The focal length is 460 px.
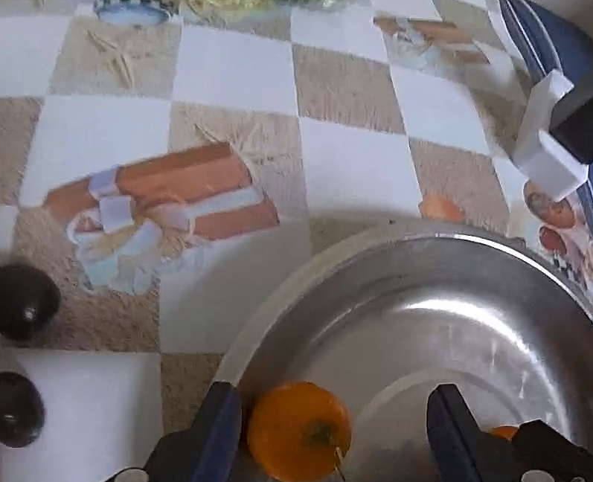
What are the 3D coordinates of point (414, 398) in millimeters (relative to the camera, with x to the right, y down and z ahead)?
(52, 70, 190)

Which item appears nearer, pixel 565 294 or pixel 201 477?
pixel 201 477

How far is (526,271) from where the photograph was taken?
20.6 centimetres

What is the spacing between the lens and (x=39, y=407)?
13.5cm

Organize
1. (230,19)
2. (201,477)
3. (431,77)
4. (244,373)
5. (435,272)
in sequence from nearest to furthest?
(201,477) → (244,373) → (435,272) → (230,19) → (431,77)

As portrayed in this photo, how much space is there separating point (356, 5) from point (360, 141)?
132mm

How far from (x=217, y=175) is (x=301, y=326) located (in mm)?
82

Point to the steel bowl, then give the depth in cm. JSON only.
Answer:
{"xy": [568, 300], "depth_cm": 20.6}

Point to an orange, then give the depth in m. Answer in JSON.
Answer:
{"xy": [297, 441], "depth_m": 0.138}

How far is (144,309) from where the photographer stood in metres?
0.173

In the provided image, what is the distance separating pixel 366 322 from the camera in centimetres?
19.7

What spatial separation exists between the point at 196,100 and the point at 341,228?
3.85 inches

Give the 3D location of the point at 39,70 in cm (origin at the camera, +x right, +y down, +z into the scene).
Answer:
(-13.5, -9.1, 20.1)

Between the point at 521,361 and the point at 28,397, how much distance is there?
0.227 meters

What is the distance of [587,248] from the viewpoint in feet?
0.897

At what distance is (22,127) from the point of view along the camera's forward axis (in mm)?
186

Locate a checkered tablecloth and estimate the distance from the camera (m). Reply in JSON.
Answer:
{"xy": [240, 69], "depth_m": 0.239}

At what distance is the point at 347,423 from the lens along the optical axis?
0.488 feet

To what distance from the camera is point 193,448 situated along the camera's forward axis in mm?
89

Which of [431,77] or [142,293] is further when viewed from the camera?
[431,77]
